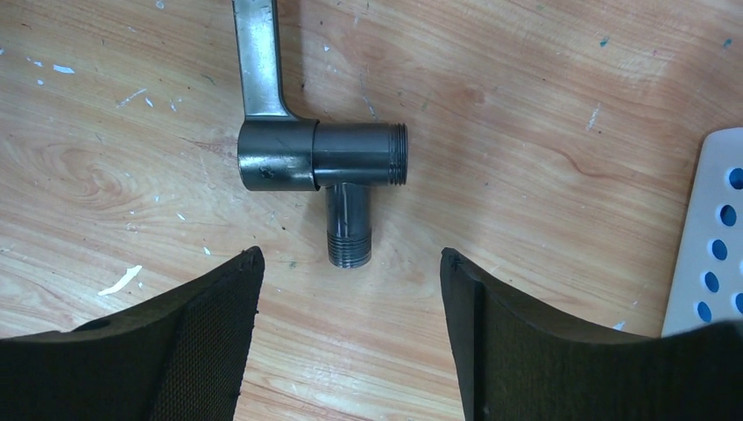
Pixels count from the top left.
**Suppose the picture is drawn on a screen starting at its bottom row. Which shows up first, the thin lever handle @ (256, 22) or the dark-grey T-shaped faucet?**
the dark-grey T-shaped faucet

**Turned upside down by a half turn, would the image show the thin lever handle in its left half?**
no

